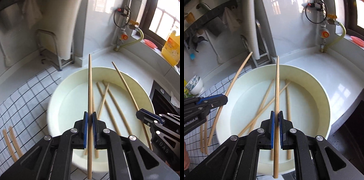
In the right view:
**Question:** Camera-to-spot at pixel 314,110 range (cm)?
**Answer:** roughly 20.2 centimeters

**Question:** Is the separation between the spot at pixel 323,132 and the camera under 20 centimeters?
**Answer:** yes

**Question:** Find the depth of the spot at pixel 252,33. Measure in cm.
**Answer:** roughly 25.0 centimeters

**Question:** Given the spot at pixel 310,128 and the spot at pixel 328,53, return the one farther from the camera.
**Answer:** the spot at pixel 328,53

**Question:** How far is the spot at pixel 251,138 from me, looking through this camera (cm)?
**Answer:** roughly 6.4 centimeters

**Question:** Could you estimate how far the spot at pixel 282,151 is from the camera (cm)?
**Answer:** roughly 15.5 centimeters

